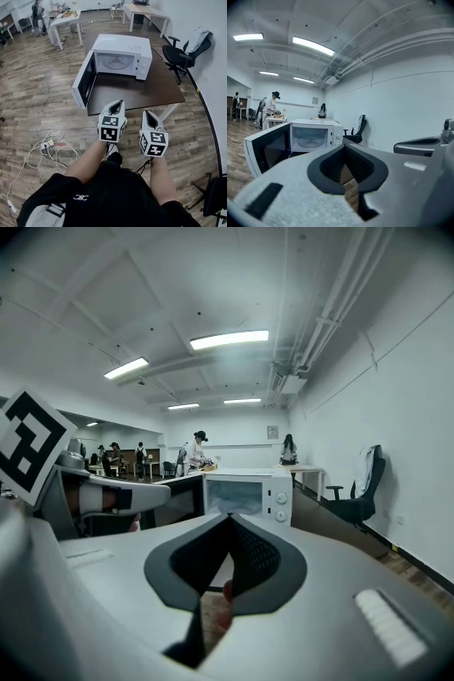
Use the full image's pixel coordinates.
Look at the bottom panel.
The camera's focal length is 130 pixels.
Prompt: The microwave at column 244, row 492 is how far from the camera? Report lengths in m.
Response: around 0.84 meters

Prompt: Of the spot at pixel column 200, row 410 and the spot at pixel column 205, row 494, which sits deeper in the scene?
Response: the spot at pixel column 200, row 410

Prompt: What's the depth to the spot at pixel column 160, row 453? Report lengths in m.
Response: around 5.83 meters

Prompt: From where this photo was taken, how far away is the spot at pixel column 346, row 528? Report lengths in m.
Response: around 0.45 meters

